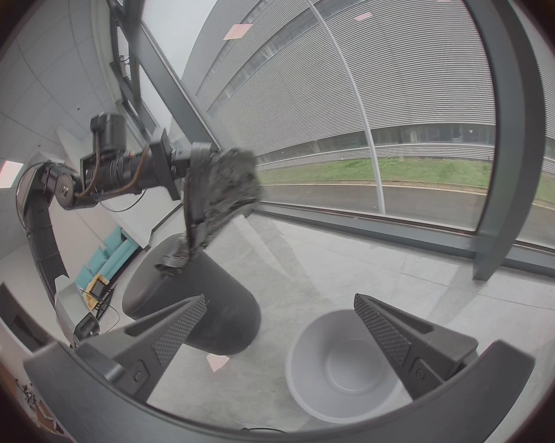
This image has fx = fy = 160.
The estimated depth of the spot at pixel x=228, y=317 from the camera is 46.9 centimeters.
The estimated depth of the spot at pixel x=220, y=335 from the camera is 45.0 centimeters.
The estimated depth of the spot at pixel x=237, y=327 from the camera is 49.4 centimeters.
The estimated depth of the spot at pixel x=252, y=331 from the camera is 54.6 centimeters.
